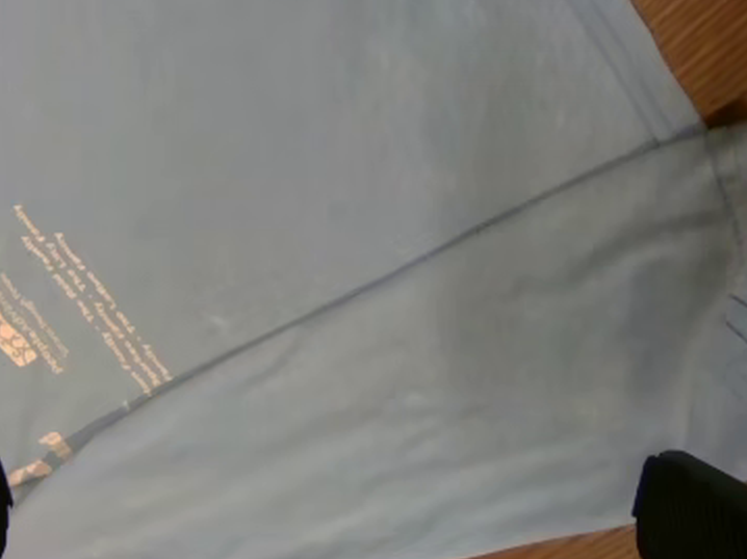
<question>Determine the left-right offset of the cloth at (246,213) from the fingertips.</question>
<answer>3.2 centimetres to the left, roughly.</answer>
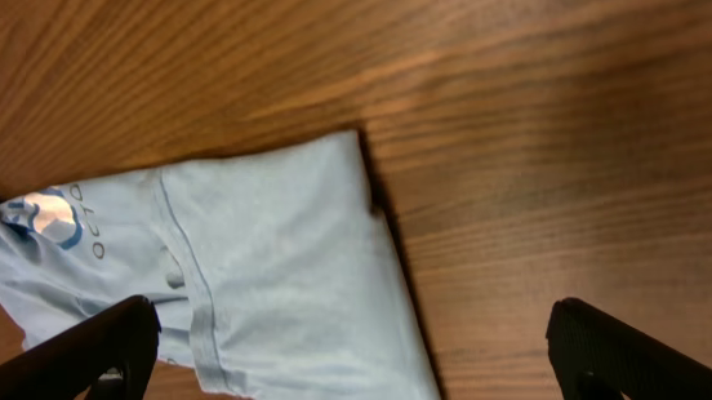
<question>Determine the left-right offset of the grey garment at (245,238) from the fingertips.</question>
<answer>6.6 centimetres to the left, roughly.</answer>
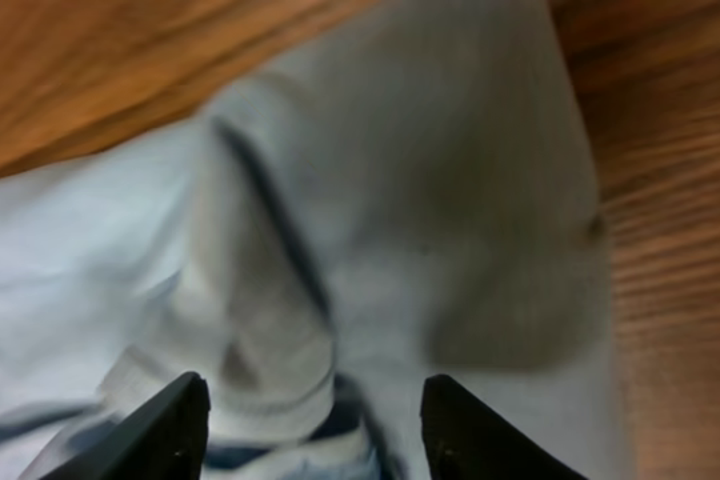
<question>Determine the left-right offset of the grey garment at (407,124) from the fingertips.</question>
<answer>2.2 centimetres to the right, roughly.</answer>
